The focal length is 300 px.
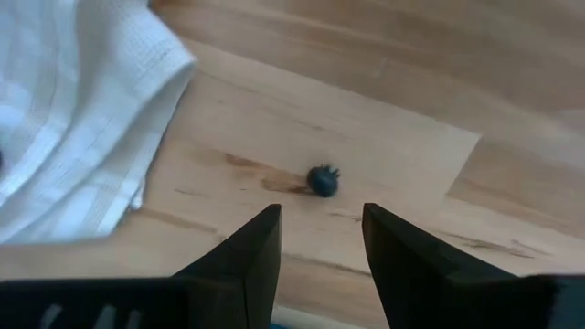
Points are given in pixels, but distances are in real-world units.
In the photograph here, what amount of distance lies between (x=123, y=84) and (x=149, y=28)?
0.072 feet

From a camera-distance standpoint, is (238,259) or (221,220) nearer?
(238,259)

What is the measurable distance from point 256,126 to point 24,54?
0.280 ft

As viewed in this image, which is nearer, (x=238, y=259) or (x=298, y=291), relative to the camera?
(x=238, y=259)

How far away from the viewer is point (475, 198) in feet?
0.467

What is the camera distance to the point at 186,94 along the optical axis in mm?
128

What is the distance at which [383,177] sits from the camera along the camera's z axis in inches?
5.50

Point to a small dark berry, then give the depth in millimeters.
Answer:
(322, 179), 130 millimeters

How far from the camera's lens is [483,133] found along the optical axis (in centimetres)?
12.9

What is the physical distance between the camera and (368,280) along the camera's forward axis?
6.56 inches

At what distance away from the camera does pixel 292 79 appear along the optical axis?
0.123m

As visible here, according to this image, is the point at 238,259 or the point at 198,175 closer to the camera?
the point at 238,259

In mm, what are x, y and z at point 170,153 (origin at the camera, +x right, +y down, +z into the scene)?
(-60, -5, 140)

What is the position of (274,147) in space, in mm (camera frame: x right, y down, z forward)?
(-11, -8, 136)

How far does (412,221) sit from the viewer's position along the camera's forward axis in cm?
14.9

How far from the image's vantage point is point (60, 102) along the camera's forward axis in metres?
0.112

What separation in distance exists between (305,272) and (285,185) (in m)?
0.056

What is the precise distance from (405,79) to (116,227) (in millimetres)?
154
